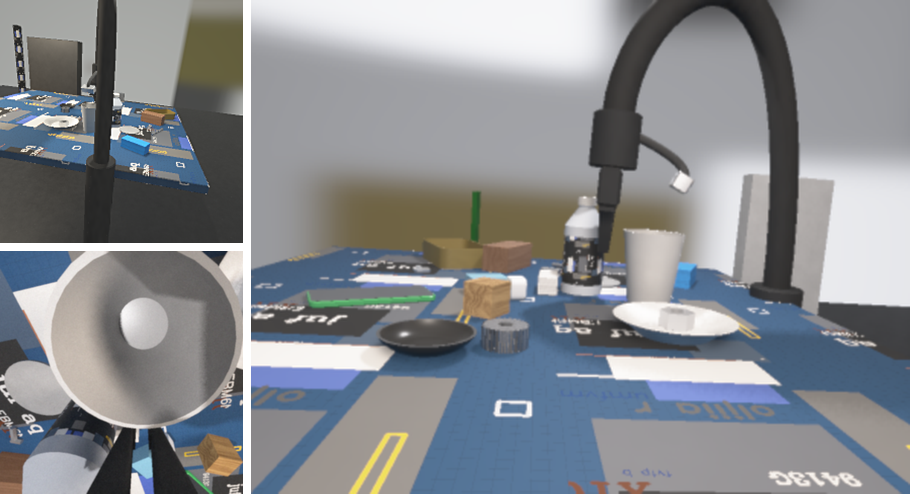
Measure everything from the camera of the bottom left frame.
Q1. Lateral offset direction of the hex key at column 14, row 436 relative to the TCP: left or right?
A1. Should be left.

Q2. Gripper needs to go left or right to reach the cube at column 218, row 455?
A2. Confirmed: right.

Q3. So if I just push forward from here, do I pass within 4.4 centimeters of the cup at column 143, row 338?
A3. nope

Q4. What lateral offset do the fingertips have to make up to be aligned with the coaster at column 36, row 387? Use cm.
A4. 15.1 centimeters to the left to line up with the coaster at column 36, row 387.

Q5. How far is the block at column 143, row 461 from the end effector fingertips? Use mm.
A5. Close to 159 millimeters.

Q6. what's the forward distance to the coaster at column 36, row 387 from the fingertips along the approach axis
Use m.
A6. About 0.074 meters.

